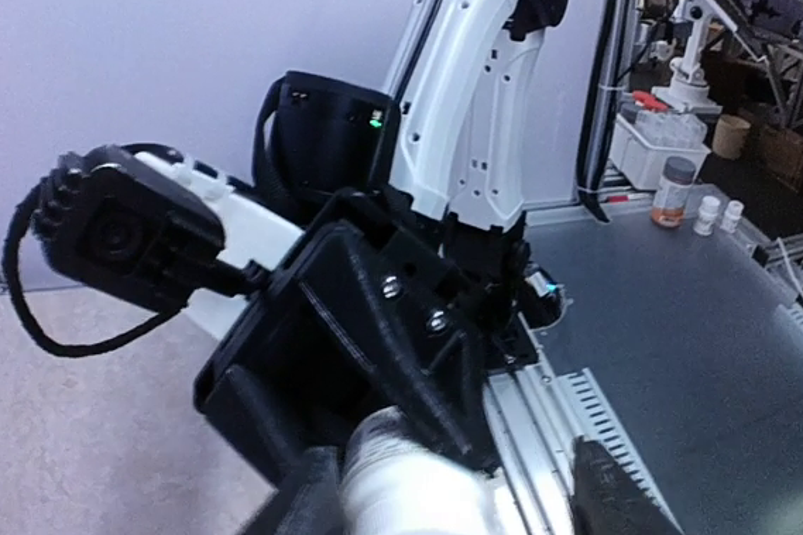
side offset the white cylinder at (418, 496): 0.3 in to the left
depth of the white cylinder at (418, 496): 3.2 in
